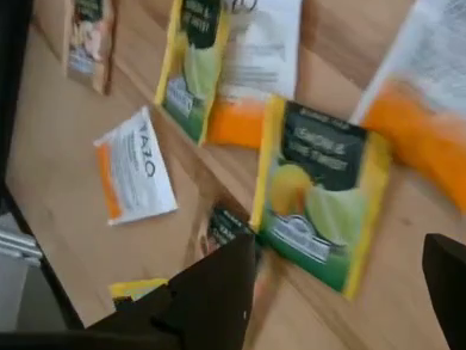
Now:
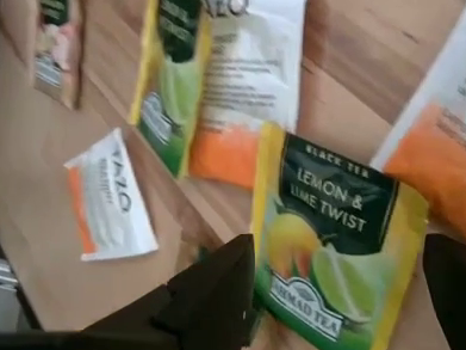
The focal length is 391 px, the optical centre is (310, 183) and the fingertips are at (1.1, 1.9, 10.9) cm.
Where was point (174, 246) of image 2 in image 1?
[192, 205]
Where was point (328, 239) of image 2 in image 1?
[318, 180]
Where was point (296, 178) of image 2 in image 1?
[294, 135]
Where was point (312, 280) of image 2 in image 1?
[306, 214]
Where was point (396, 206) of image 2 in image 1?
[368, 150]
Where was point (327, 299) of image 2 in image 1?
[317, 229]
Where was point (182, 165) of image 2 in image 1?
[202, 133]
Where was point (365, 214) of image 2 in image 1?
[346, 157]
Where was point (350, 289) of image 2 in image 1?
[335, 219]
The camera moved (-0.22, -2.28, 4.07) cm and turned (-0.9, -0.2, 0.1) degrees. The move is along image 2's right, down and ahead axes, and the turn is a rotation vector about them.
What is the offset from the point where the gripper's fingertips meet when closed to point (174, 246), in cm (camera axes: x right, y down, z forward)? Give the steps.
In image 1: (192, 205)
Lens distortion: small
With the camera's turn undone = (192, 205) rotated by (0.9, 0.2, -0.1) degrees = (194, 199)
Shift in y = 199 - 246 = -47 px
Pixels from centre = 199 - 183 = 16 px
Depth = (focal length * move down - pixels from centre * move ahead) / shift = (391 * (-2.28) - 16 * 4.07) / (-47) = (-891.48 - 65.12) / (-47) = -956.6 / (-47) = 20.4 cm
Right of the camera = (x - centre x) * depth / focal length = (174 - 310) * 20.4 / 391 = -7.1 cm
Down from the camera = (y - centre y) * depth / focal length = (246 - 183) * 20.4 / 391 = 3.3 cm
Offset = (right, down, depth) - fingertips = (-7.1, 3.3, 20.4) - (1.1, 1.9, 10.9) = (-8.2, 1.4, 9.5) cm
If I closed now, would that point be between the fingertips? no
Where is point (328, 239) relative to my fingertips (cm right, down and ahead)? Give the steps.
In image 1: (318, 180)
Lens distortion: small
With the camera's turn undone = (318, 180) rotated by (0.9, 0.2, -0.1) degrees = (319, 174)
Shift in y = 174 - 239 = -65 px
Pixels from centre = 174 - 183 = -9 px
Depth = (focal length * move down - pixels from centre * move ahead) / shift = (391 * (-2.28) - (-9) * 4.07) / (-65) = (-891.48 - (-36.63)) / (-65) = -854.85 / (-65) = 13.2 cm
Right of the camera = (x - centre x) * depth / focal length = (328 - 310) * 13.2 / 391 = 0.6 cm
Down from the camera = (y - centre y) * depth / focal length = (239 - 183) * 13.2 / 391 = 1.9 cm
Offset = (right, down, depth) - fingertips = (0.6, 1.9, 13.2) - (1.1, 1.9, 10.9) = (-0.5, 0.0, 2.3) cm
If I closed now, would that point be between the fingertips? no
